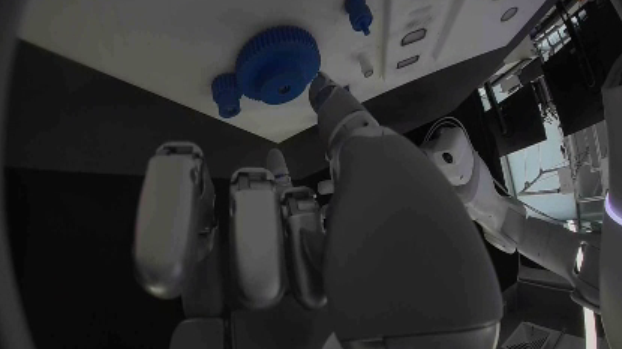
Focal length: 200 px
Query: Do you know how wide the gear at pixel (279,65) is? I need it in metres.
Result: approximately 0.056 m
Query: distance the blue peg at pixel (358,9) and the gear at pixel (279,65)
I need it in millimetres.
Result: approximately 56 mm
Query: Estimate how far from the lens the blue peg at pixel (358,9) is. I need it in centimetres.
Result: approximately 10.7 cm
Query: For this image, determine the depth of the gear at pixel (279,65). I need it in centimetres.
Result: approximately 11.9 cm
